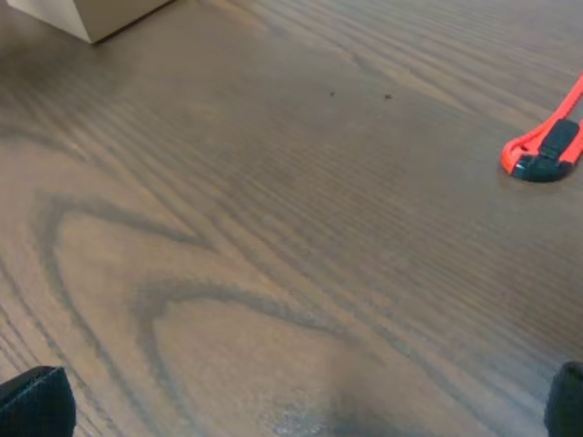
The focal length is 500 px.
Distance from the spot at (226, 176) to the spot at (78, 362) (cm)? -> 13.1
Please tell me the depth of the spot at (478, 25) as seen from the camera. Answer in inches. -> 15.5
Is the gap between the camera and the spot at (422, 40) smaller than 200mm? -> no
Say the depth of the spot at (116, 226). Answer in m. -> 0.288
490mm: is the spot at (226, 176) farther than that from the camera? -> no
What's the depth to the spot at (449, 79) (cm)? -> 35.0
